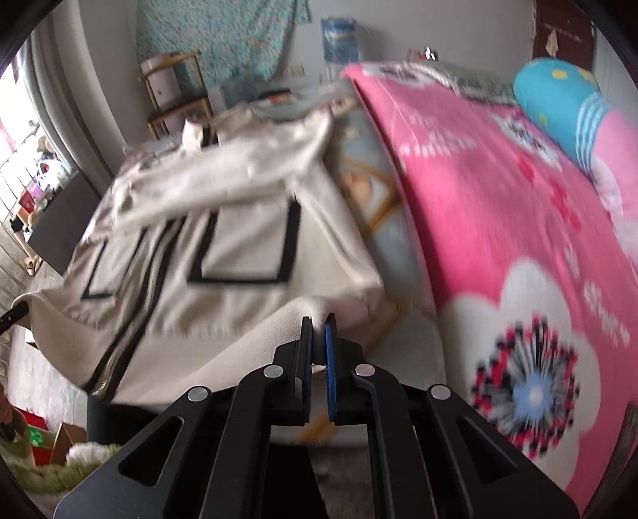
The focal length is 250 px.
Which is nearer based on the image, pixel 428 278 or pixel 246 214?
pixel 428 278

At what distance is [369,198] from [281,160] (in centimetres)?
15.4

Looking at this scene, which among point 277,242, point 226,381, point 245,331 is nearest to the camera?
point 226,381

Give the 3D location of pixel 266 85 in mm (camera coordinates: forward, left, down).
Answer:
(1569, 398, -1440)

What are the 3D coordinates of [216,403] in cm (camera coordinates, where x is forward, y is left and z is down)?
(6.7, 3.3, 4.6)

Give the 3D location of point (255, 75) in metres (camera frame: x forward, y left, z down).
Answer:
(1.454, 0.475, -1.468)

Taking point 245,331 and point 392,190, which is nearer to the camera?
point 245,331

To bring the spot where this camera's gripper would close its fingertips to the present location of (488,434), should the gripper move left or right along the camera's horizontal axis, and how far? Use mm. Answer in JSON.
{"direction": "right", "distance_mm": 48}

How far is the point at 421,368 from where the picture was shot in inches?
6.98

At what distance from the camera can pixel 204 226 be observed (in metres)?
0.298

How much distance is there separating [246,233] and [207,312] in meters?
0.106

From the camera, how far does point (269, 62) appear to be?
1394mm

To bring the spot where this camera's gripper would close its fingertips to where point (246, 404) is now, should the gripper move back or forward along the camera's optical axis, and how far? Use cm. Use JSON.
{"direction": "back", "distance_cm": 6.8}

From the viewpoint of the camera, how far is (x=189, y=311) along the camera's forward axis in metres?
0.224

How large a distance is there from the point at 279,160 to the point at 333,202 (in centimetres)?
13.8

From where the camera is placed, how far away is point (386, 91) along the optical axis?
18.03 inches

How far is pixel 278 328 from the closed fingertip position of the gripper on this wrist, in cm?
4.6

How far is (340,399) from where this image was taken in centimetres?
6.9

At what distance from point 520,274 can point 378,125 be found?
377mm

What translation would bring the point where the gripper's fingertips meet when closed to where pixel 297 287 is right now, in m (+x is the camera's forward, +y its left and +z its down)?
(0.105, 0.019, -0.014)

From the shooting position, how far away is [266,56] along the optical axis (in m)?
1.355

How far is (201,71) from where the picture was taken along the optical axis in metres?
1.339

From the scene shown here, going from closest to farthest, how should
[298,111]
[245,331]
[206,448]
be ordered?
[206,448]
[245,331]
[298,111]

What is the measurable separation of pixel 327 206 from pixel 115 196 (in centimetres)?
46.5

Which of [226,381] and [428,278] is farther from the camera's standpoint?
[428,278]

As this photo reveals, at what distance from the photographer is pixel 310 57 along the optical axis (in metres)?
1.413

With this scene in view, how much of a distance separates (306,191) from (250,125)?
27.0 cm
